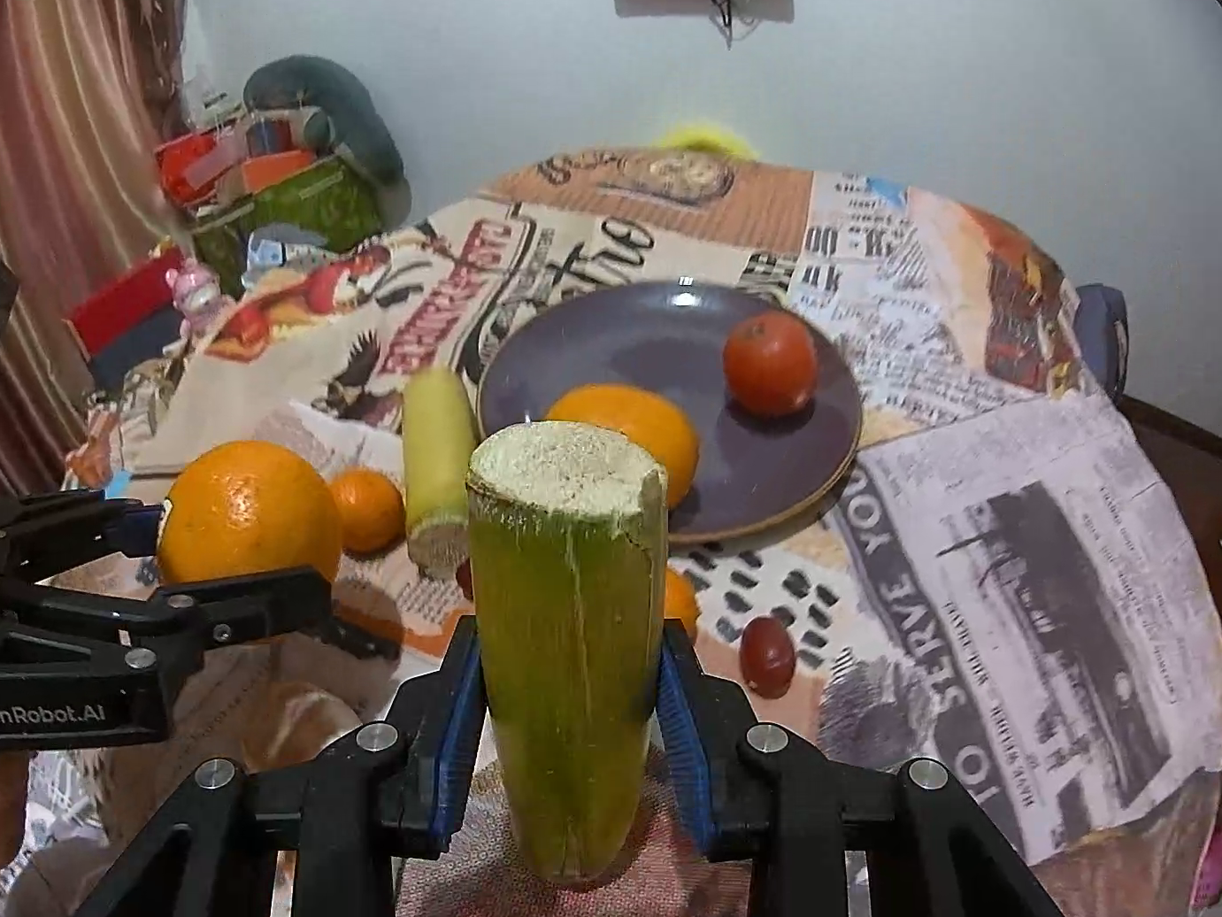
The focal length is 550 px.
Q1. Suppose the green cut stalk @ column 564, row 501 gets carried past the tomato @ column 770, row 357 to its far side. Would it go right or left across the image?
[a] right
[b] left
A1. [a] right

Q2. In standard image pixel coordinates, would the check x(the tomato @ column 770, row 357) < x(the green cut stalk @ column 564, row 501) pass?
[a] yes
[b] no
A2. [b] no

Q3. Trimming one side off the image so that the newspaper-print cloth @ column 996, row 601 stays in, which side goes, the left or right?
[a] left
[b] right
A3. [a] left

